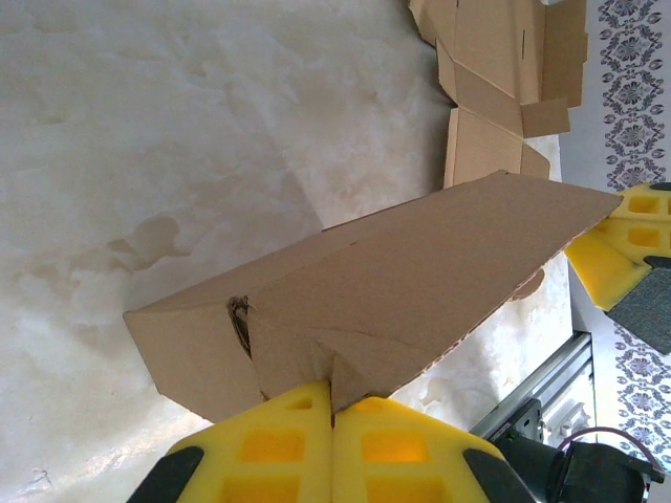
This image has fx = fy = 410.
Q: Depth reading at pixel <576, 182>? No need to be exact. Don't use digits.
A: six hundred fifty-six millimetres
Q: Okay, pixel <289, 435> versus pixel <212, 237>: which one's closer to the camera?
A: pixel <289, 435>
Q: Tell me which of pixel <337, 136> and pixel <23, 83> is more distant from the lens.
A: pixel <337, 136>
